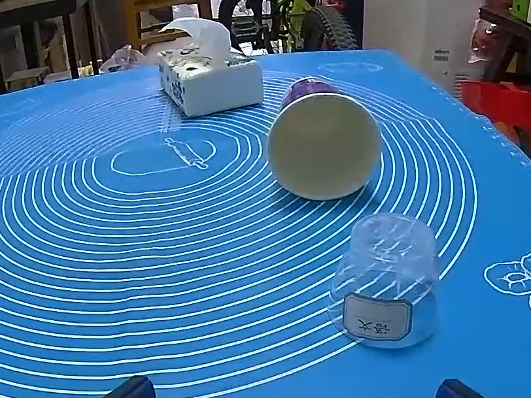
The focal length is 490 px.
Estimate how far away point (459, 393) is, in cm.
12.9
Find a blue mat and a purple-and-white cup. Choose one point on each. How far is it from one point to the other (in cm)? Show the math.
Blue mat: at (101, 232), depth ≈ 33.8 cm
Purple-and-white cup: at (323, 144), depth ≈ 34.0 cm
Offset in the image plane ≈ 17.4 cm
Depth offset = 34.0 − 33.8 = 0.2 cm
Straight-line distance = √(offset in the image plane² + depth offset²) = √(17.4² + 0.2²) = 17.4 cm
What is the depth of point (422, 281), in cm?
23.6
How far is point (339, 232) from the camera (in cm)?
33.3
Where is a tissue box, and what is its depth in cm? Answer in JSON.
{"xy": [210, 80], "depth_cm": 48.6}
